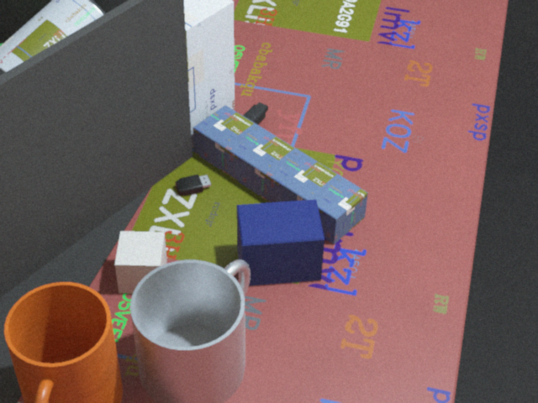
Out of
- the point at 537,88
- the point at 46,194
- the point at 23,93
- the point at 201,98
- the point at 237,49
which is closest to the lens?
the point at 23,93

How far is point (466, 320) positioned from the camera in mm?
1690

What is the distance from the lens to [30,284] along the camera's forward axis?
91.0cm

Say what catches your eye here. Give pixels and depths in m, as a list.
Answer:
- plug [192,185]: 0.991 m
- mug [191,320]: 0.874 m

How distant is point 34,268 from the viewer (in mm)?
916

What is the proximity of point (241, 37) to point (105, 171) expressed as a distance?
12.85 inches

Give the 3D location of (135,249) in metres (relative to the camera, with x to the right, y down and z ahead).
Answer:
(-0.120, 0.044, 0.890)

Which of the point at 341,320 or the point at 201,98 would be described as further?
the point at 201,98

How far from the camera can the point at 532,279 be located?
5.760ft

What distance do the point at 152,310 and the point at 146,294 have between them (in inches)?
1.06

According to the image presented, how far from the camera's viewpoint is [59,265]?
92.6 cm

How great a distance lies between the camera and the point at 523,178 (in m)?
1.933

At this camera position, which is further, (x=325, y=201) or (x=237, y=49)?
(x=237, y=49)

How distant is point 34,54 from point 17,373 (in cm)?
28.3

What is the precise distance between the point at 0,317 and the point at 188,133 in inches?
10.45

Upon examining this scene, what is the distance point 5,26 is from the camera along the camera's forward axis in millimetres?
1133

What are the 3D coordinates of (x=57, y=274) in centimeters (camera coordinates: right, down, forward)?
(-19.7, 6.8, 91.9)

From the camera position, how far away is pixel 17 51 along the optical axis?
86.7 centimetres
